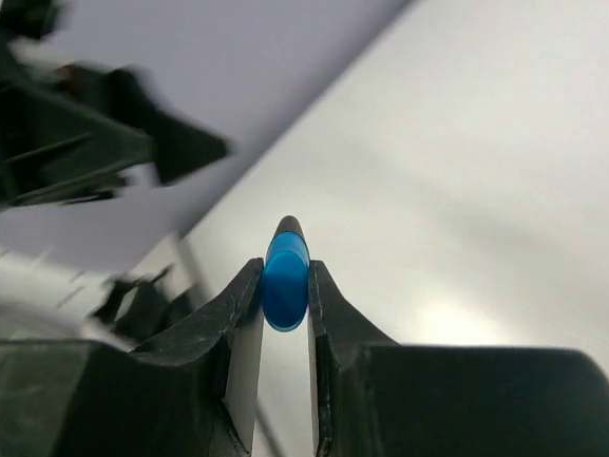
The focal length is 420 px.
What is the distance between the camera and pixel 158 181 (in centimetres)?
32.3

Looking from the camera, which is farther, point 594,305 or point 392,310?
point 392,310

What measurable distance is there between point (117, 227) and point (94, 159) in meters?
0.624

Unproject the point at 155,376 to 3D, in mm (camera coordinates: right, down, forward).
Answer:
(-12, 12, 33)

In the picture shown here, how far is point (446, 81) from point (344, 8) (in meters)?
0.322

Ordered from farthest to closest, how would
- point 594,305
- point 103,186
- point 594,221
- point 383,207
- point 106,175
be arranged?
1. point 383,207
2. point 594,221
3. point 594,305
4. point 103,186
5. point 106,175

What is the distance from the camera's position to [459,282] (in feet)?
1.401

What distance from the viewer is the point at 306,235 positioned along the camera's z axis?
0.603 metres

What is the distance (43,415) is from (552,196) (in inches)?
18.64

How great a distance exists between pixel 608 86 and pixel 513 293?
0.265 meters

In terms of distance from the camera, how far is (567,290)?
36.3 centimetres

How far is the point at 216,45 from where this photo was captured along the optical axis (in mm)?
730

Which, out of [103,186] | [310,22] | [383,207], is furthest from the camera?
[310,22]

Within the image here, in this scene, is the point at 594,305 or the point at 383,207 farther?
the point at 383,207

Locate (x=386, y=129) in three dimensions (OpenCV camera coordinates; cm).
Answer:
(12.6, -15.2, 62.9)

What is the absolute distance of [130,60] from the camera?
0.678 meters

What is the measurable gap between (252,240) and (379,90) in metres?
0.331

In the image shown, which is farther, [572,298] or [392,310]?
[392,310]

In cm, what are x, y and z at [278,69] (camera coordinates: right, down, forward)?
(-5.2, -31.1, 79.9)

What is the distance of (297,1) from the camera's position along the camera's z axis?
29.88 inches

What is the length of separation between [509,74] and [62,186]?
54.7 cm

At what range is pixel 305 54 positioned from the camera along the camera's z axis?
0.811 meters

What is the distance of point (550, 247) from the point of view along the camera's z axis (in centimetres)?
39.2
